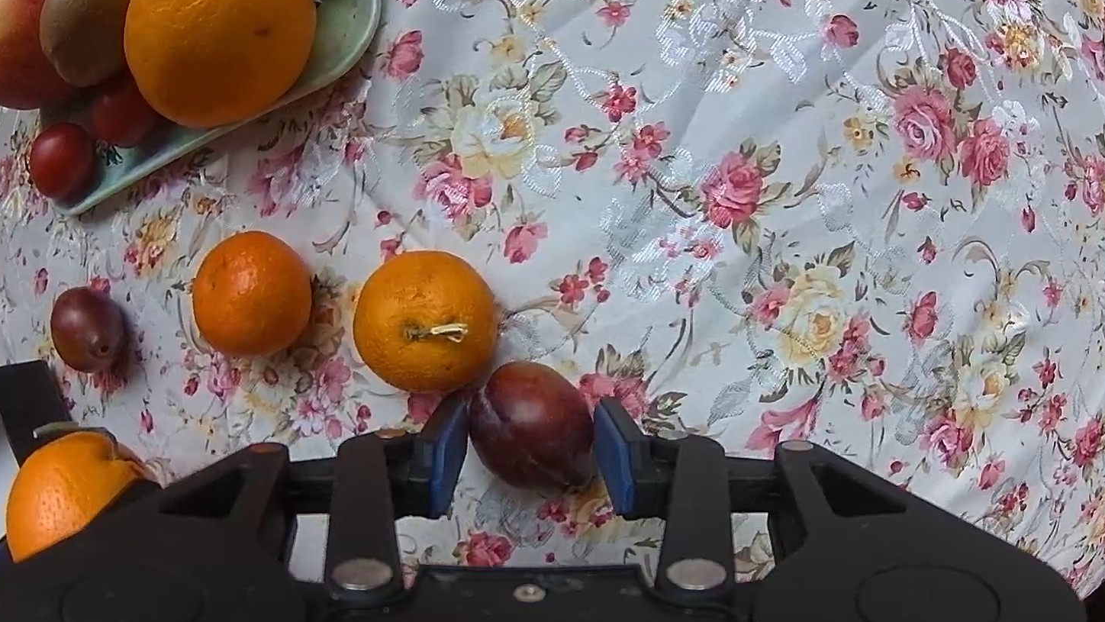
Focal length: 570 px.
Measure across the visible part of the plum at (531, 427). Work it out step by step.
Real size ≈ 3.6 cm
Endpoints: (528, 362), (534, 489)
Size in the image = sqrt((534 - 528)^2 + (489 - 362)^2) = 127 px
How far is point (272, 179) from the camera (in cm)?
18.7
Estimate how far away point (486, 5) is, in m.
0.179
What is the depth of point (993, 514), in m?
0.158
